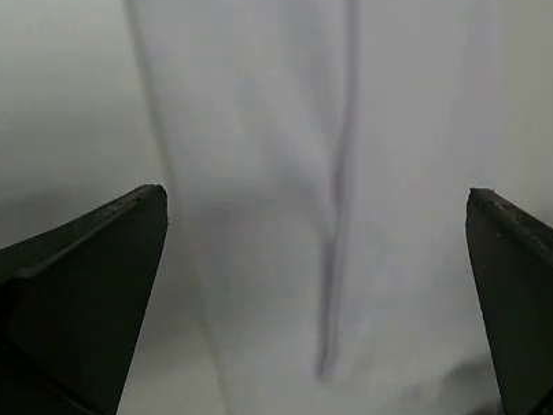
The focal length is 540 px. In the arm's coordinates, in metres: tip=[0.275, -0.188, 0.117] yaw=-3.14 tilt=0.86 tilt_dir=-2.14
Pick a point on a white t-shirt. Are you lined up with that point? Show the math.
White t-shirt: pixel (303, 79)
Spot straight below the gripper: (192, 136)
Error right in the image ≈ 0.055 m
Error up in the image ≈ 0.023 m
Image right, in the arm's axes = (cos(yaw), sin(yaw)) = (cos(-3.14), sin(-3.14)) = (-1.000, -0.002)
Image up, in the arm's axes = (-sin(yaw), cos(yaw)) = (0.002, -1.000)
Move = error right × image right + error up × image up = 0.055 × (-1.000, -0.002) + 0.023 × (0.002, -1.000) = (-0.055, -0.023) m
Target = tip + move = (0.275, -0.188) + (-0.055, -0.023) = (0.220, -0.211) m
Distance to move = √((-0.055)² + (-0.023)²) = 0.060 m
Lined up (within 0.02 m)? 0.060 ≥ 0.02, so no
